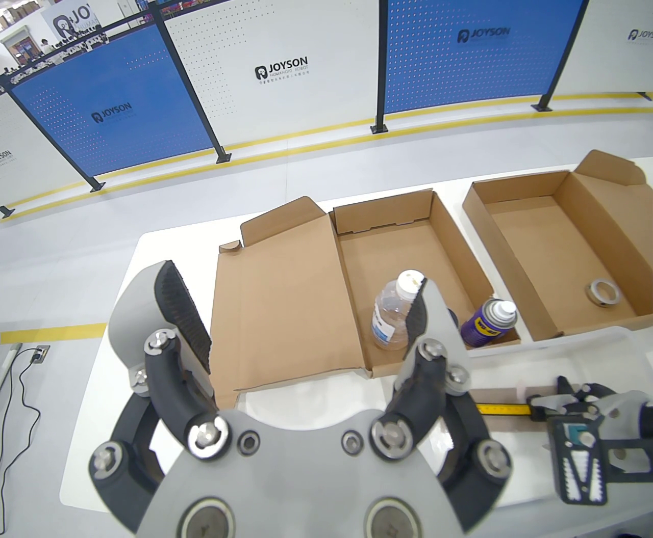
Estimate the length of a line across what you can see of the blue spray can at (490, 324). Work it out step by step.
Real size ≈ 4.7 cm
Edge pixels: (478, 308), (500, 337)
Apparent size = √((500 - 478)² + (337 - 308)²) = 36 px
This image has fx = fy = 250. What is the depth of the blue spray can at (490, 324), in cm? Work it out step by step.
Distance = focal length × real size / apparent size = 250 × 4.7 / 36 = 32.6 cm
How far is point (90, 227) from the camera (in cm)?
207.1
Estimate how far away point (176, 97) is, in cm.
190.4
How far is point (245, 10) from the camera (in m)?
1.486
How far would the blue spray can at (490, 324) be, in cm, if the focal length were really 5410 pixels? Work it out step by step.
Distance = focal length × real size / apparent size = 5410 × 4.7 / 36 = 706.3 cm
